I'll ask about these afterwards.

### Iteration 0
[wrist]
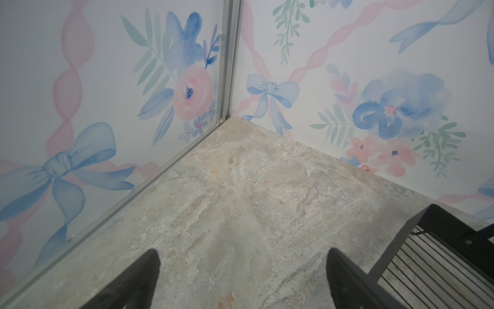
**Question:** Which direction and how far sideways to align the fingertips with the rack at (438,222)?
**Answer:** Right by 355 millimeters.

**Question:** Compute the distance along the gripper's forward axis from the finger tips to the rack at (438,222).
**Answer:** Roughly 164 millimeters.


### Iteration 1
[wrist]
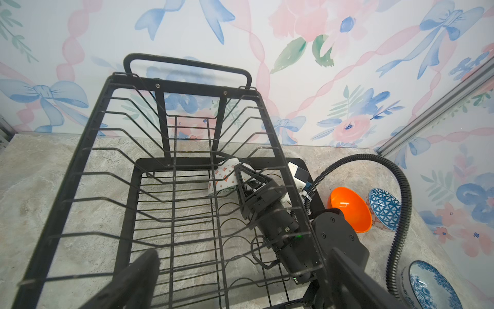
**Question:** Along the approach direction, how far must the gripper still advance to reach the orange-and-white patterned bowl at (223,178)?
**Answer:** Roughly 222 millimeters.


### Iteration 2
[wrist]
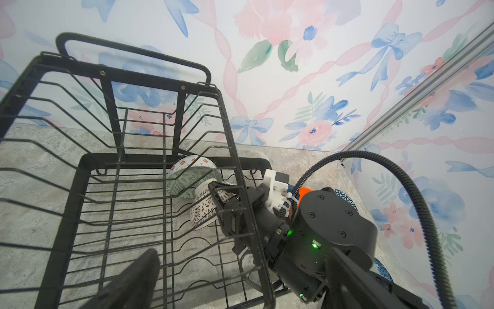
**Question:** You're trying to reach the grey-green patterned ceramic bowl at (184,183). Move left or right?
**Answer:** Left.

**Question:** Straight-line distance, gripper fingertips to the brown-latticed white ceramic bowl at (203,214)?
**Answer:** Roughly 203 millimeters.

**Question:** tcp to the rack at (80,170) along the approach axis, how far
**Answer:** Roughly 207 millimeters.


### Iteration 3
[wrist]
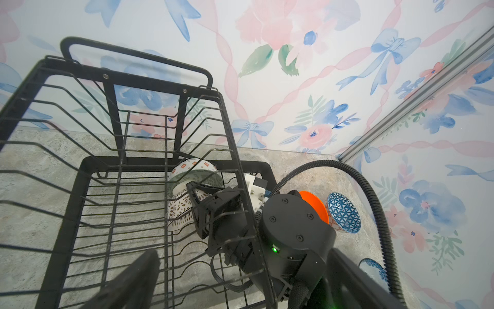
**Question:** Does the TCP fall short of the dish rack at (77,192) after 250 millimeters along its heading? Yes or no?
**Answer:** No.

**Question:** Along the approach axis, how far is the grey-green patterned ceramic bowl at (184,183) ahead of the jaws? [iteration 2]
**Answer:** Roughly 268 millimeters.


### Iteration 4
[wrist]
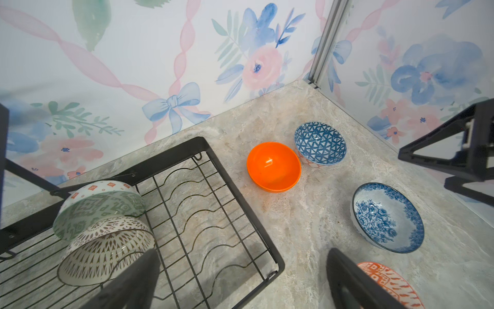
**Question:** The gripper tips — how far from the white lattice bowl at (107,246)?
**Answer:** Roughly 320 millimeters.

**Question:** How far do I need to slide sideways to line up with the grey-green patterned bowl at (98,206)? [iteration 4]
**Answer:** Left by 265 millimeters.

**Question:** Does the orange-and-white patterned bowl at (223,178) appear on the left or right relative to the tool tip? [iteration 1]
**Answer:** Left.

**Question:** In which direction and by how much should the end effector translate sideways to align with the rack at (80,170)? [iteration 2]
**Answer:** Left by 285 millimeters.

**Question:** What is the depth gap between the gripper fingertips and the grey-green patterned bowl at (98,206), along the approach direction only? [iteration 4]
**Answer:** Roughly 190 millimeters.

